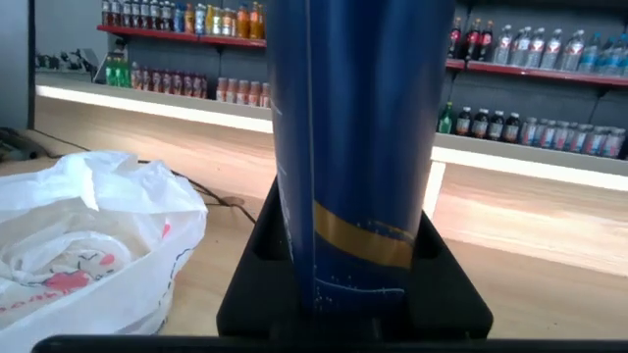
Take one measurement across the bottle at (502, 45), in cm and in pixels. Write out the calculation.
Physical size ≈ 20.3 cm
Edges: (499, 64), (507, 25)
Size in pixels = √((507 - 499)² + (64 - 25)²) = 40 px
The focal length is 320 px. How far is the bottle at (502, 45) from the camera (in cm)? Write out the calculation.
Depth = focal length · physical size / size in pixels = 320 · 20.3 / 40 = 162.4 cm
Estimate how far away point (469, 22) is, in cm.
170.6
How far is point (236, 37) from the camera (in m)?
1.894
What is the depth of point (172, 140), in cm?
60.2
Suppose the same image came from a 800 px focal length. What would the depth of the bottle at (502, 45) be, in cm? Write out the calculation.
Depth = focal length · physical size / size in pixels = 800 · 20.3 / 40 = 406.0 cm
